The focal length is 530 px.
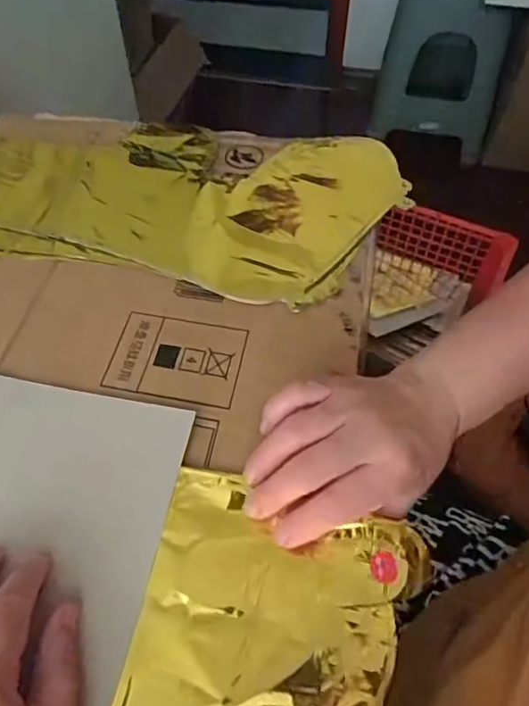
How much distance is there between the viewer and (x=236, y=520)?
30.4cm

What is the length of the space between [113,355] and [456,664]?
11.05 inches

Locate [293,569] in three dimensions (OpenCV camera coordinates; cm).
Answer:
(1.5, 11.6, 29.3)

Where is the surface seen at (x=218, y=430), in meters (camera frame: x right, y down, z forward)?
(-0.030, 0.049, 0.340)

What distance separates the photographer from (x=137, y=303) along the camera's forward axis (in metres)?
0.392

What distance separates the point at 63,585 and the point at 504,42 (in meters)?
1.559

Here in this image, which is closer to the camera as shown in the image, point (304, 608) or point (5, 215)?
point (304, 608)

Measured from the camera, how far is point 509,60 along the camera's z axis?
1321mm

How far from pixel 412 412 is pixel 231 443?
111mm

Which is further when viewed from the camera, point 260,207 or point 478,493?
point 478,493

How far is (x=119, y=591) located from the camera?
0.284 meters

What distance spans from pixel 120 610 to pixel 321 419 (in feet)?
0.470

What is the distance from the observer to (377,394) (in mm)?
311

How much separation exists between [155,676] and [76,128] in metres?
0.500

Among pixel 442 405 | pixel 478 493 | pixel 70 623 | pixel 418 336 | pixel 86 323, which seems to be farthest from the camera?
pixel 418 336

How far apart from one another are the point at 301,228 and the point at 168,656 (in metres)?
0.318

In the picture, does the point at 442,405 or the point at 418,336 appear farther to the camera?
the point at 418,336

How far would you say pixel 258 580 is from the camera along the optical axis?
0.954 ft

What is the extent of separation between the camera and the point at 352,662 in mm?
269

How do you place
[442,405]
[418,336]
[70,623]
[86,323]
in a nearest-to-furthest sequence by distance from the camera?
1. [70,623]
2. [442,405]
3. [86,323]
4. [418,336]

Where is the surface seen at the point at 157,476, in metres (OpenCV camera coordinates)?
(-0.064, 0.072, 0.316)

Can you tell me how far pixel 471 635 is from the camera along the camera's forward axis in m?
0.316

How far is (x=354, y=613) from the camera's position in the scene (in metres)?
0.281
